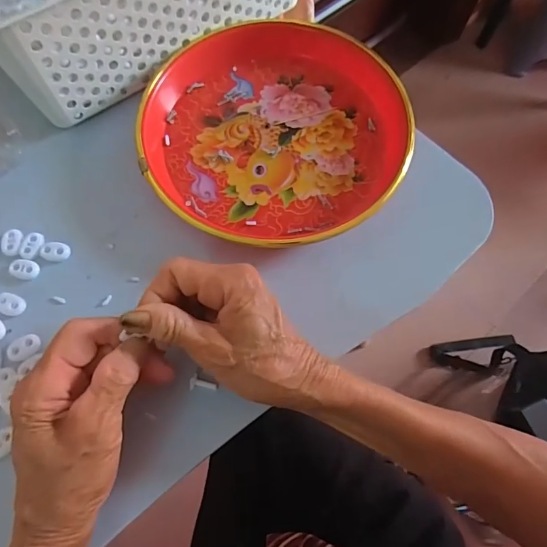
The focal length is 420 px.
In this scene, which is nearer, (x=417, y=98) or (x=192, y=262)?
(x=192, y=262)

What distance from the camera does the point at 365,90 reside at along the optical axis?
37.4 centimetres

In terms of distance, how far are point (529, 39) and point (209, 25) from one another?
4.712 ft

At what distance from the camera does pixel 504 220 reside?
126.9 centimetres

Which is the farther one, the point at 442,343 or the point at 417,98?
the point at 417,98

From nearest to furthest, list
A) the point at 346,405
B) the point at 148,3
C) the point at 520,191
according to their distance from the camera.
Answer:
the point at 346,405
the point at 148,3
the point at 520,191

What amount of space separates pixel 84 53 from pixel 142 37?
5.0 centimetres

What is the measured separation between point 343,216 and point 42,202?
24.4 centimetres

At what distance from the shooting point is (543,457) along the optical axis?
244 millimetres

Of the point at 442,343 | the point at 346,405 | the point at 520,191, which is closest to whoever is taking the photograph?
the point at 346,405

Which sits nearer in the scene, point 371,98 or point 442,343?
point 371,98

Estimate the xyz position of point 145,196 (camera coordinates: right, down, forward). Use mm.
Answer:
(-104, -63, 342)

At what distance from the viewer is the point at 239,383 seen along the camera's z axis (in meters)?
0.239

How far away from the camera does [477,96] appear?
1463mm

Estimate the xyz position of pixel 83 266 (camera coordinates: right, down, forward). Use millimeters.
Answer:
(-147, -6, 324)

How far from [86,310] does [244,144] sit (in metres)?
0.186

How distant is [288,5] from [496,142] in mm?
1291

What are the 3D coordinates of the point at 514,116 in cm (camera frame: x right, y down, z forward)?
(82.4, -53.6, 142.9)

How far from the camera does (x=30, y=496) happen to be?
8.38 inches

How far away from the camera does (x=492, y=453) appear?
24.2cm

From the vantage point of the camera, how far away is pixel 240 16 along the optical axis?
384 millimetres

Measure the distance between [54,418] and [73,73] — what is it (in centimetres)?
25.6

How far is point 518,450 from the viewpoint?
243 mm
